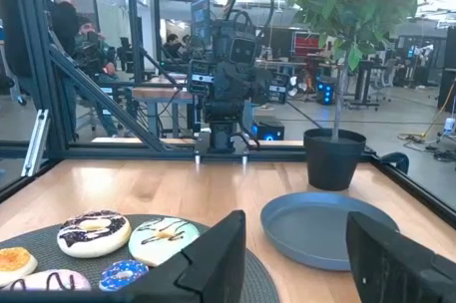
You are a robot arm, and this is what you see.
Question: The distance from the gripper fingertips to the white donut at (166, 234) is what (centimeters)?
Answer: 31.1 cm in a straight line.

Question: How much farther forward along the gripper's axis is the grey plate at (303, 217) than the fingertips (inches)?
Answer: I'd say 13.9 in.

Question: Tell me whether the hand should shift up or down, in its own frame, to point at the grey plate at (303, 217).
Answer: You'd move down.

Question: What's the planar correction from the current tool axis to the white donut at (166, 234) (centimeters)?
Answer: Shift 12.9 cm left and 14.3 cm down.

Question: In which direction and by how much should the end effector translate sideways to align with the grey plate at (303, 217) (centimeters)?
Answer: Looks like 5.0 cm right.

